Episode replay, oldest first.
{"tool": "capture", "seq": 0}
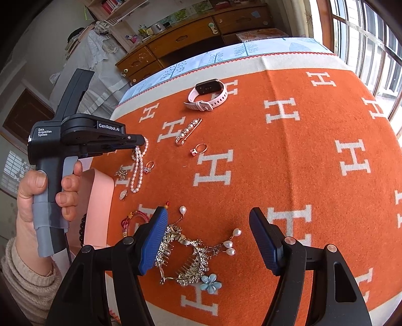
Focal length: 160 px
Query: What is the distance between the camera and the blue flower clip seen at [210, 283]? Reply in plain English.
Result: The blue flower clip seen at [210, 283] sits 12.1 centimeters from the camera.
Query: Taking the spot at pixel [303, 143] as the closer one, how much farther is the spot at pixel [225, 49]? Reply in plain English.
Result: Measured from the camera, the spot at pixel [225, 49] sits behind the spot at pixel [303, 143] by 17.2 centimeters.
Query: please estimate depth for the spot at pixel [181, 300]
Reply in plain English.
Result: Relative to the camera, the spot at pixel [181, 300] sits at a depth of 13.2 centimeters.
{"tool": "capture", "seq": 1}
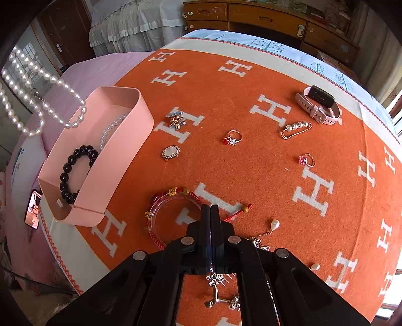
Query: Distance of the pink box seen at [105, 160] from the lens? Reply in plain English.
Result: The depth at the pink box seen at [105, 160] is 12.7 centimeters.
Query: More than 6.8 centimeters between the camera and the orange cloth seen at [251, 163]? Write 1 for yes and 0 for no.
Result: 1
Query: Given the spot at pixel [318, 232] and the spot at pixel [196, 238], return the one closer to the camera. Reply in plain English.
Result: Out of the spot at pixel [318, 232] and the spot at pixel [196, 238], closest to the camera is the spot at pixel [196, 238].
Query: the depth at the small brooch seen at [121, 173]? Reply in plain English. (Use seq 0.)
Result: The small brooch seen at [121, 173] has a depth from the camera of 25.8 centimeters.
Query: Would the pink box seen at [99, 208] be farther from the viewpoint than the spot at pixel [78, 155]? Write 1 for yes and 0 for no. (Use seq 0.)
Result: 1
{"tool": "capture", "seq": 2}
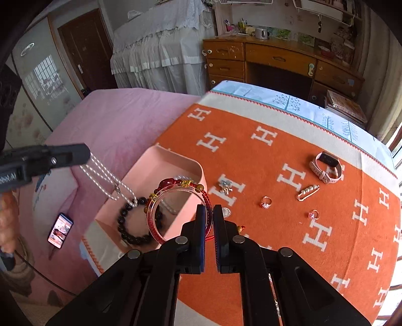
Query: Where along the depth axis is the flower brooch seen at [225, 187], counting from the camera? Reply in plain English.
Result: The distance between the lens and the flower brooch seen at [225, 187] is 25.1 centimeters.
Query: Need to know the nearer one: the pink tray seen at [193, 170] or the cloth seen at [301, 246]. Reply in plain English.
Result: For the pink tray seen at [193, 170] versus the cloth seen at [301, 246], closer to the camera is the cloth.
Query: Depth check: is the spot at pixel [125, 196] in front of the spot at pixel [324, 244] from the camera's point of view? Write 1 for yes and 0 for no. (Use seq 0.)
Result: 0
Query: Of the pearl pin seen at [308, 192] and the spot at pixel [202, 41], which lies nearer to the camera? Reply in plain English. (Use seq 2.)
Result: Of the pearl pin seen at [308, 192] and the spot at pixel [202, 41], the one in front from the camera's view is the pearl pin seen at [308, 192].
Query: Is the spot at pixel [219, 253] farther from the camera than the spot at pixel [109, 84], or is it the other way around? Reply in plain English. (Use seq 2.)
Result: Between the spot at pixel [219, 253] and the spot at pixel [109, 84], the one lying at greater depth is the spot at pixel [109, 84].
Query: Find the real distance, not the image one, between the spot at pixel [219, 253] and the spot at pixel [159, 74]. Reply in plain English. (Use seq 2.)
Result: Between the spot at pixel [219, 253] and the spot at pixel [159, 74], the distance is 165.8 centimeters.
